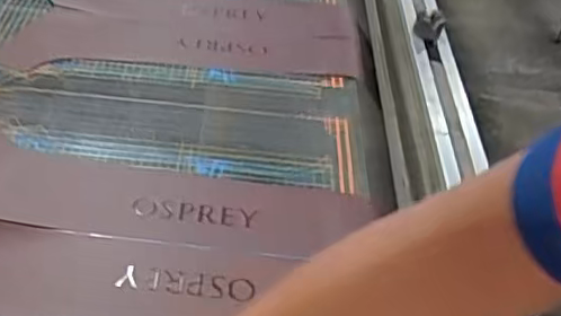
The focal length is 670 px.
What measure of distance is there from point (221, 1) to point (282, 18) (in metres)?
0.117

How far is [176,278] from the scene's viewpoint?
61.4cm

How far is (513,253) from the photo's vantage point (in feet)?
1.047

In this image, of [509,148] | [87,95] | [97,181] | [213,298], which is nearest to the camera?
[213,298]

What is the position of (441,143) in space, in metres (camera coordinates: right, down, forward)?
(0.174, -0.016, 0.761)

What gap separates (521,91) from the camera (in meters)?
2.033

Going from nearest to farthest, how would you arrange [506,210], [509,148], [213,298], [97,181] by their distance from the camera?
[506,210], [213,298], [97,181], [509,148]

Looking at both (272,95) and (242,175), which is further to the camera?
(272,95)

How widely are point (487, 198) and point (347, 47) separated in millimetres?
613

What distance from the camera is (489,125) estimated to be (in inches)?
75.04

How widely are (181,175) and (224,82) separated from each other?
171 millimetres

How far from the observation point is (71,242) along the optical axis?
62.6cm

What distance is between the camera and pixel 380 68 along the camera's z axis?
90.2 centimetres

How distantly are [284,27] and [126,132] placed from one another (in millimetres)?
290

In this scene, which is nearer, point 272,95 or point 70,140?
point 70,140

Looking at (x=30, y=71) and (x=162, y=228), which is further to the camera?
(x=30, y=71)

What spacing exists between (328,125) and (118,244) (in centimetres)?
29.2

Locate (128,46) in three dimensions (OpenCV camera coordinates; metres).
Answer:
(-0.201, -0.147, 0.863)

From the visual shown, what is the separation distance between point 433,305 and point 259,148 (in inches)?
17.54

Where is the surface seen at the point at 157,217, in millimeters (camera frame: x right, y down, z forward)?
(-124, 60, 663)

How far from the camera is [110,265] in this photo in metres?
0.608

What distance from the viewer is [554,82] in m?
2.094

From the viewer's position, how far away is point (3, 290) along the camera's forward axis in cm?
56.5
